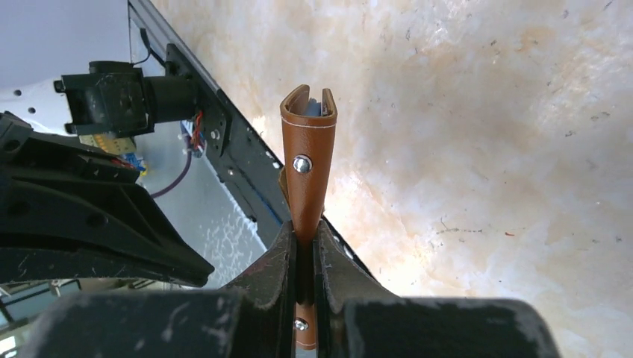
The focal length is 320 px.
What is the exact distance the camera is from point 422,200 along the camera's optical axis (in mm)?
230

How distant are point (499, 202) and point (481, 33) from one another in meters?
0.097

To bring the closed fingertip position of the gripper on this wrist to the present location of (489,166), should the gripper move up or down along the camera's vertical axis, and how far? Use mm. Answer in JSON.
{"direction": "up", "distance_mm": 29}

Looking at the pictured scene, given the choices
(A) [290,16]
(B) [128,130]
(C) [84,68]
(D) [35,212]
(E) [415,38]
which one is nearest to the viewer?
(D) [35,212]

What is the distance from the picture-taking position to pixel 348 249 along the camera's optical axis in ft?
0.996

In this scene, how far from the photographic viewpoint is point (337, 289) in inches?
2.91

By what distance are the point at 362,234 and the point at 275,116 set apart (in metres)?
0.152

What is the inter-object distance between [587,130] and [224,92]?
369mm

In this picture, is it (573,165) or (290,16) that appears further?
(290,16)

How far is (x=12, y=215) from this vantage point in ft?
0.424

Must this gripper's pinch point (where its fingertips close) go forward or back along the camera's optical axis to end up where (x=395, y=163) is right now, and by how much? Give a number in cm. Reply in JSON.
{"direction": "forward", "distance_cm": 9.0}

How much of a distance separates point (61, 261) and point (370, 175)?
7.99 inches

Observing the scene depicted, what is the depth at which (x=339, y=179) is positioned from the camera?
0.291 m

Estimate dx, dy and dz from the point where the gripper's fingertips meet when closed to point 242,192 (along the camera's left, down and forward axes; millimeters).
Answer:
(95, -6, 279)

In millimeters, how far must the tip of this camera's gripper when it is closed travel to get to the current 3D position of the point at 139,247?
99

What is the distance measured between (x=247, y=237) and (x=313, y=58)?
0.886 ft

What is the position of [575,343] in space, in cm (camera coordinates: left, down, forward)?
(-14.4, 9.0, 17.7)

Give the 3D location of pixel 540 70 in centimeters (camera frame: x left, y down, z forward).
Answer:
(-11.2, -5.5, 15.9)

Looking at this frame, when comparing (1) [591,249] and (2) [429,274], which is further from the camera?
(2) [429,274]

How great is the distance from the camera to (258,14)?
0.319 m

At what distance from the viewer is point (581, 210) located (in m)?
0.161

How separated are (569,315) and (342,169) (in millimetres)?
180

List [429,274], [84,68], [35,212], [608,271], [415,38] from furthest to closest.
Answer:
[84,68], [429,274], [415,38], [608,271], [35,212]

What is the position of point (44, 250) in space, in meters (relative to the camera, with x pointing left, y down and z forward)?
(0.125, 0.032, 0.147)

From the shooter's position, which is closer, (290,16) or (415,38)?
(415,38)

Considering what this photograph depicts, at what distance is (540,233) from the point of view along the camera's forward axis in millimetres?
177

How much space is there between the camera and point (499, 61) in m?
0.172
